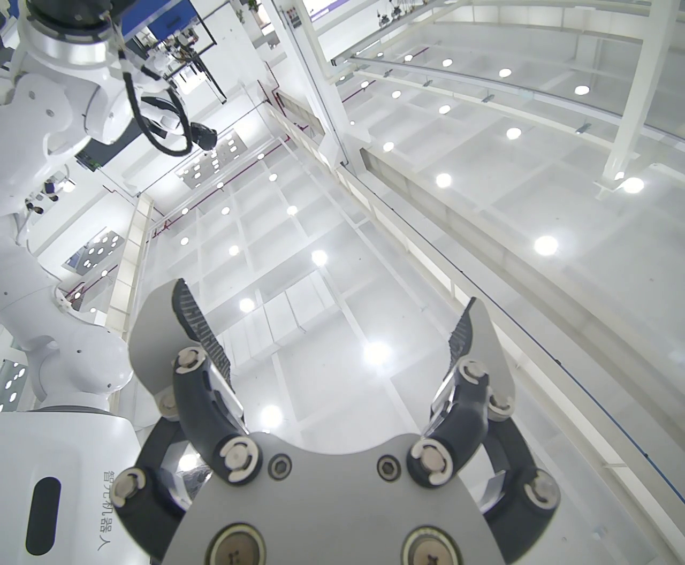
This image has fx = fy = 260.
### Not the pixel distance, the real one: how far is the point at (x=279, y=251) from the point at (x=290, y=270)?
My estimate is 65 cm.

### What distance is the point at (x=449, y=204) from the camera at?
The point at (x=449, y=204) sits about 490 cm away.

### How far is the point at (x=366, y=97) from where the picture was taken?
718 cm or so.

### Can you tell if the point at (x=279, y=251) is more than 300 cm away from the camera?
yes

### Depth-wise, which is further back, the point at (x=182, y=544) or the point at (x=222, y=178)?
The point at (x=222, y=178) sits farther back.

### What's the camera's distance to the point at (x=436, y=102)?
574 cm, roughly.

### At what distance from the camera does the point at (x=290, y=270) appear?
It's about 687 cm away.

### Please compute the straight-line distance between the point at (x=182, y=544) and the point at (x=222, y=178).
Estimated: 1109 cm.

